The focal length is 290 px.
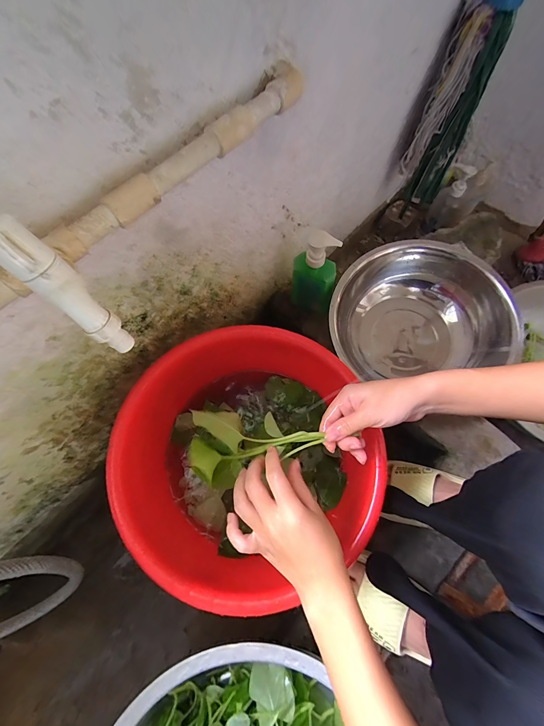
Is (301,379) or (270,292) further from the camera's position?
(270,292)

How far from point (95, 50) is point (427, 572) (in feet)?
2.541

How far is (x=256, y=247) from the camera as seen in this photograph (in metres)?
0.512

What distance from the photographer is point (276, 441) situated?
1.018 ft

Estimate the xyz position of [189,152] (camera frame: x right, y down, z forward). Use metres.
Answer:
(-0.075, -0.191, 0.265)

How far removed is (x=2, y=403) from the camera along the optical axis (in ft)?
1.084

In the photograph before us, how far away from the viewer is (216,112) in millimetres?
293

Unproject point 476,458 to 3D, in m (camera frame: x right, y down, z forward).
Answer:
(0.405, 0.188, 0.577)

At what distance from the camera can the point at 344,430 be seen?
0.982 feet

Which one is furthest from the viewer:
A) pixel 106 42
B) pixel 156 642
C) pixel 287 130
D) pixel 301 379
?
pixel 156 642

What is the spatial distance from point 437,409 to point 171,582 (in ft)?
1.155

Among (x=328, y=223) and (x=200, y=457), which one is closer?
(x=200, y=457)

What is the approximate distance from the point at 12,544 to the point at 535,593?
776 millimetres

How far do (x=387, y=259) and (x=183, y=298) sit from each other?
1.412 feet

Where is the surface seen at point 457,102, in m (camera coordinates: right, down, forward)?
(0.350, -0.492, 0.552)

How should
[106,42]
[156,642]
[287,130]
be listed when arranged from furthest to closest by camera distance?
[156,642]
[287,130]
[106,42]

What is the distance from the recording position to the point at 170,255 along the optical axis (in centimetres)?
37.5

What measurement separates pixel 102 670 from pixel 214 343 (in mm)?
716

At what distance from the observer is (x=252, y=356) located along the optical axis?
0.488 metres

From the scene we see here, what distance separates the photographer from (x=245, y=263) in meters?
0.524

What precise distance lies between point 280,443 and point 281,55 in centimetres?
40.1

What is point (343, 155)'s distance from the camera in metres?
0.526

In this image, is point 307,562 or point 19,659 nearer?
point 307,562
